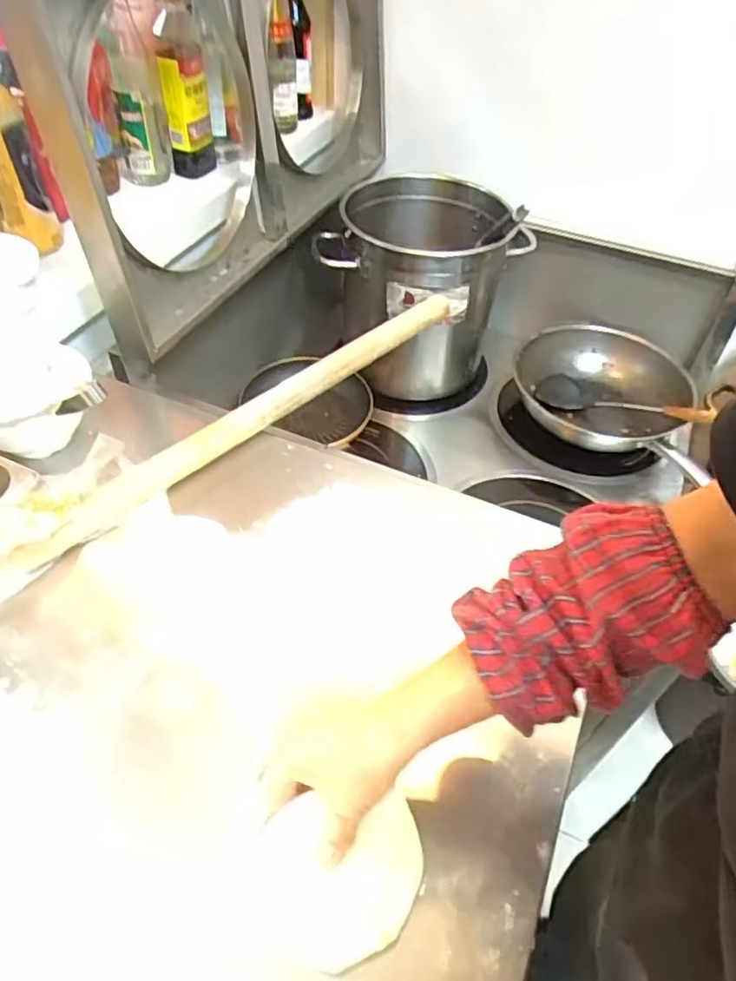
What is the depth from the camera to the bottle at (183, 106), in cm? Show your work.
Opposite edges: (178, 51), (197, 178)
Physical size across the view ~ 19.3 cm
Size in pixels = sqrt((197 - 178)**2 + (178 - 51)**2) = 128 px
Focal length ~ 650 px
Depth = focal length * physical size / size in pixels = 650 * 19.3 / 128 = 98.0 cm
